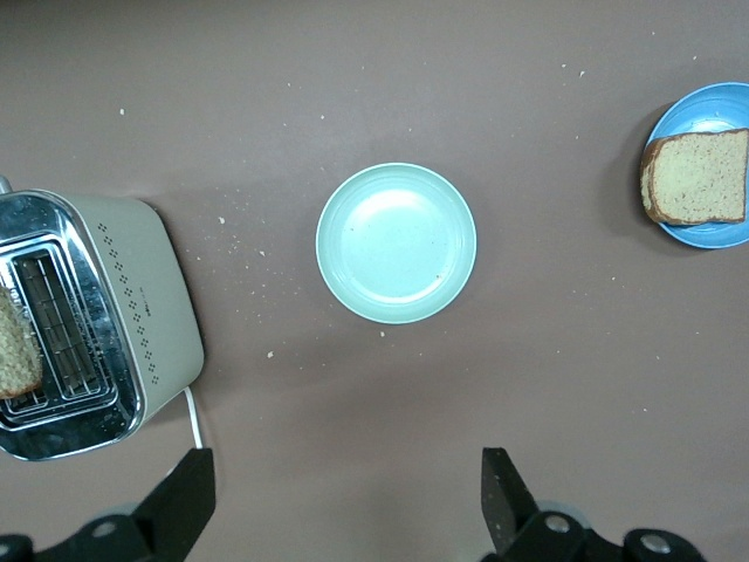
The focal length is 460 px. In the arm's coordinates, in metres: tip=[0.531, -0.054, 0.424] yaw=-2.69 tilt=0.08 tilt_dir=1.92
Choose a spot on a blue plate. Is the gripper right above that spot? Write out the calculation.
Blue plate: at (396, 228)
Where the gripper would land: (373, 278)
Error right in the image ≈ 0.031 m
Error up in the image ≈ 0.062 m
Image right, in the arm's axes = (cos(yaw), sin(yaw)) = (cos(-2.69), sin(-2.69)) = (-0.900, -0.436)
Image up, in the arm's axes = (-sin(yaw), cos(yaw)) = (0.436, -0.900)
Move = error right × image right + error up × image up = 0.031 × (-0.900, -0.436) + 0.062 × (0.436, -0.900) = (-0.001, -0.069) m
New position = tip + move = (0.531, -0.054) + (-0.001, -0.069) = (0.530, -0.123) m
Distance to move = √((-0.001)² + (-0.069)²) = 0.069 m
Lined up (within 0.02 m)? 0.069 ≥ 0.02, so no
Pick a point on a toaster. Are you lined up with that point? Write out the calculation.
Toaster: at (89, 268)
Where the gripper would land: (373, 278)
Error right in the image ≈ -0.250 m
Error up in the image ≈ 0.041 m
Image right, in the arm's axes = (cos(yaw), sin(yaw)) = (cos(-2.69), sin(-2.69)) = (-0.900, -0.436)
Image up, in the arm's axes = (-sin(yaw), cos(yaw)) = (0.436, -0.900)
Move = error right × image right + error up × image up = -0.250 × (-0.900, -0.436) + 0.041 × (0.436, -0.900) = (0.243, 0.072) m
New position = tip + move = (0.531, -0.054) + (0.243, 0.072) = (0.774, 0.018) m
Distance to move = √(0.243² + 0.072²) = 0.253 m
Lined up (within 0.02 m)? 0.253 ≥ 0.02, so no
